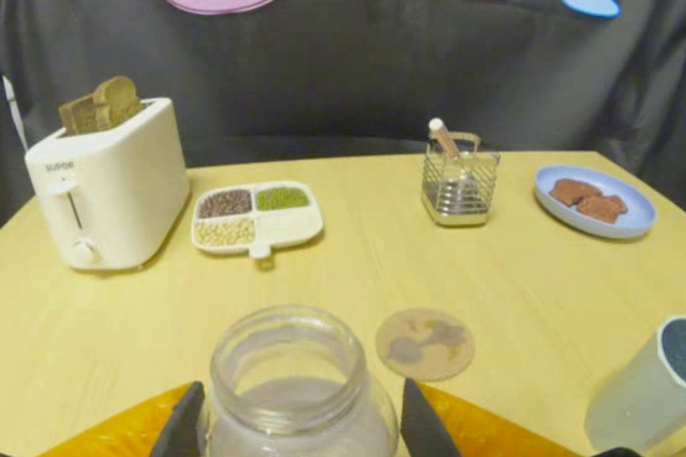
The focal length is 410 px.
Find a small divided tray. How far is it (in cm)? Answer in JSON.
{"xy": [260, 218], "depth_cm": 44.4}
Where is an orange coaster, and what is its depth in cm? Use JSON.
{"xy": [425, 339], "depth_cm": 30.2}
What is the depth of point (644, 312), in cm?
32.2
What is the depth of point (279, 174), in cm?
56.8
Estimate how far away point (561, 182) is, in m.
0.540
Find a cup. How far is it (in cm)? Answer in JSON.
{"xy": [634, 410], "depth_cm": 16.6}
